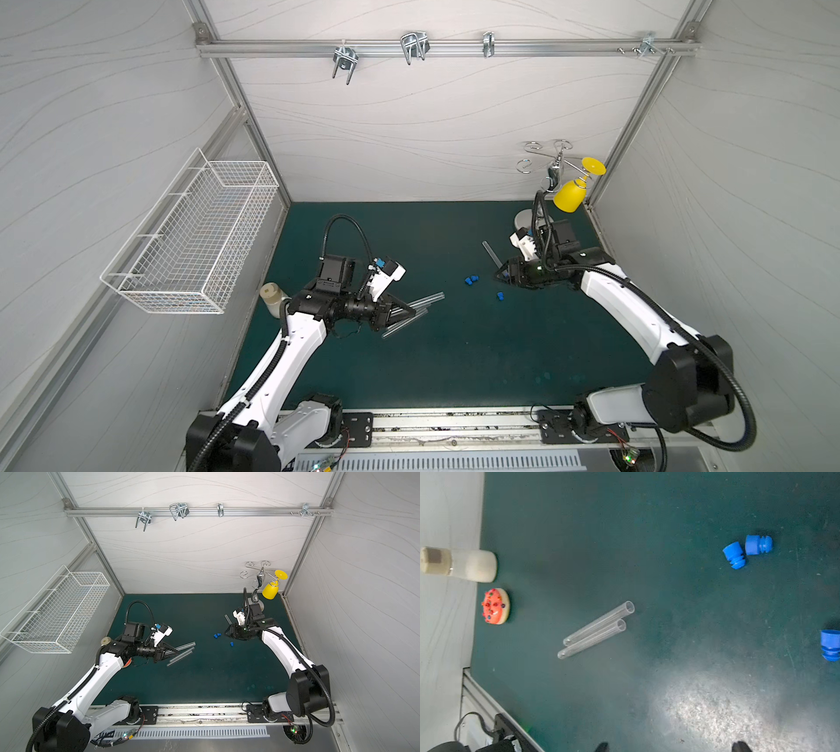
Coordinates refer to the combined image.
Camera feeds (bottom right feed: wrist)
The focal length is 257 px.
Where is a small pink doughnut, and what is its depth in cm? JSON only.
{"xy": [495, 606], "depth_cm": 51.5}
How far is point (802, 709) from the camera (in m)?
0.22
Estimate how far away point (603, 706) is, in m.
0.36
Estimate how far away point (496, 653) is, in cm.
57.4
